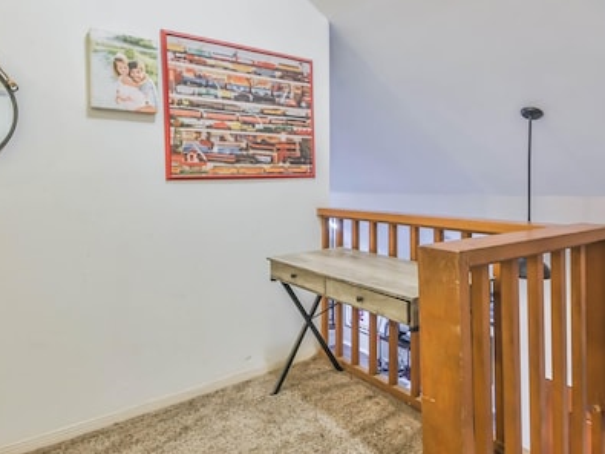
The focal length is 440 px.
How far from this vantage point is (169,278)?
85.7 inches

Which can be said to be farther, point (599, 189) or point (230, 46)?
point (599, 189)

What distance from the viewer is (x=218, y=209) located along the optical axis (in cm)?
227

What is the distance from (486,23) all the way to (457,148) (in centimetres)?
100

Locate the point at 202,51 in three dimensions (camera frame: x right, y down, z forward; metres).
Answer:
(-0.47, -0.85, 2.12)

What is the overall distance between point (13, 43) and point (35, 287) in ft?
3.14

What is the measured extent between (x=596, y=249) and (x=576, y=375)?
15.4 inches

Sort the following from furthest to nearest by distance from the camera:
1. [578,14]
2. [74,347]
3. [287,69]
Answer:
[287,69] > [74,347] > [578,14]

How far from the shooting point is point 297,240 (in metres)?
2.53

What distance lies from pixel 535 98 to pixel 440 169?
1.06m

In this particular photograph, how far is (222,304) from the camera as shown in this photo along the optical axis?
2.33 metres

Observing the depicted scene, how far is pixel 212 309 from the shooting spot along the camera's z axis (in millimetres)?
2300

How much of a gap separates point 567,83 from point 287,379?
2.10 meters

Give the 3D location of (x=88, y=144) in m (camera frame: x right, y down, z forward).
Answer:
(-0.90, -0.36, 1.95)

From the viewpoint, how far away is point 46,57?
1829 millimetres

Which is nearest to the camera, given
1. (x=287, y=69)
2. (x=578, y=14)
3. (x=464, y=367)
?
(x=464, y=367)

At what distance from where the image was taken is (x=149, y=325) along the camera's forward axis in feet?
7.06

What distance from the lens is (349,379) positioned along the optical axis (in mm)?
2382

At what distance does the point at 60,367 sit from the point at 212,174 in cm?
103

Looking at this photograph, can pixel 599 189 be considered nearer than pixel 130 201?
No

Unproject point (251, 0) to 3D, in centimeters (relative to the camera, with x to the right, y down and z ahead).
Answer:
(-26, -119, 225)

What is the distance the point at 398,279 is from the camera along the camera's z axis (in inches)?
62.7
